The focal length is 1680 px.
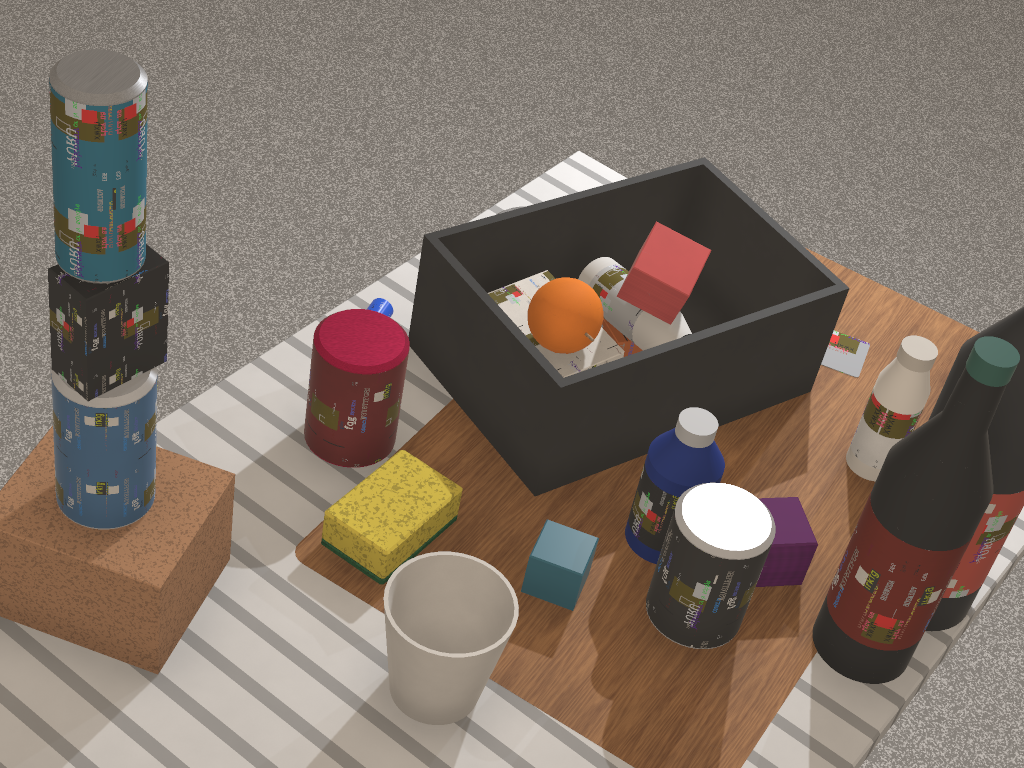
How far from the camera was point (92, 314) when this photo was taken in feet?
3.288

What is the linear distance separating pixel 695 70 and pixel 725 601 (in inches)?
101.92

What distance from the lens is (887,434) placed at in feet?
4.549

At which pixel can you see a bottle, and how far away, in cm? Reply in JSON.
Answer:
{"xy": [672, 477], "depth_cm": 125.5}

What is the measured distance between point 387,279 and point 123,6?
219.7 cm

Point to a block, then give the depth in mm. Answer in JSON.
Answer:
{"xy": [559, 564], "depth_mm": 1242}

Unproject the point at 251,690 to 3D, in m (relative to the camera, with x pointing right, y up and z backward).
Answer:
(-0.181, -0.213, -1.168)

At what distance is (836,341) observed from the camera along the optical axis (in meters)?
1.552

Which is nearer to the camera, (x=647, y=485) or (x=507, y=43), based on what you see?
(x=647, y=485)

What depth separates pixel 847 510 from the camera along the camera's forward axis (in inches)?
54.79

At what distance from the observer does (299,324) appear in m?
2.847

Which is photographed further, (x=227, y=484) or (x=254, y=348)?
(x=254, y=348)

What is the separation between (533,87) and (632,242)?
203.0cm

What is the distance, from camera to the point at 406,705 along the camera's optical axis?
3.816 ft

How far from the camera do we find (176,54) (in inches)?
133.38

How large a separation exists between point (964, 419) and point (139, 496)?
54.9cm

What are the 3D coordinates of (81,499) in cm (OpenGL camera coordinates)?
(-28.4, -7.6, -110.9)

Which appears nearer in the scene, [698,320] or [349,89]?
[698,320]

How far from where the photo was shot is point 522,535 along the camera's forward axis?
1315 millimetres
